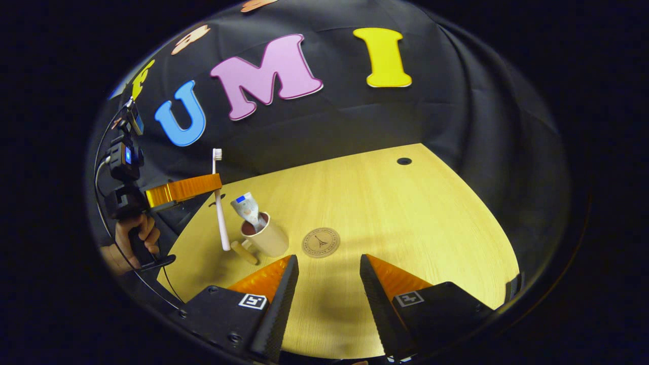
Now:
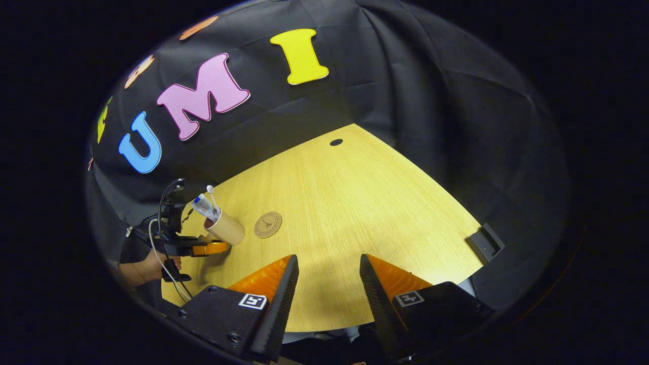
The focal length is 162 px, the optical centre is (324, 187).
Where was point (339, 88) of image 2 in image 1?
[417, 103]
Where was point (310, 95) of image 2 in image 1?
[385, 102]
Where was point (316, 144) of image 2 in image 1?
[380, 157]
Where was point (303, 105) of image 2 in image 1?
[378, 111]
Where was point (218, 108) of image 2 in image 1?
[282, 93]
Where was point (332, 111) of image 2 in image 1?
[405, 125]
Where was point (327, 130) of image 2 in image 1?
[393, 144]
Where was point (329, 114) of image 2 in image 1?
[401, 128]
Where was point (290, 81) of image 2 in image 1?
[369, 82]
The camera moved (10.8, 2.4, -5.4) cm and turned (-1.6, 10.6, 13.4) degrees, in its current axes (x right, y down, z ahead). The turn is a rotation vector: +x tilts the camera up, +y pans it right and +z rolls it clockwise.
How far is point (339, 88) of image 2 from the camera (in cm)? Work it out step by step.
Match in image 1: (417, 103)
Lens distortion: too large to triangulate
Depth by eye: about 56.9 cm
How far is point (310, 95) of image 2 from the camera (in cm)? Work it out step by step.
Match in image 1: (385, 102)
Lens distortion: too large to triangulate
Depth by eye: about 56.4 cm
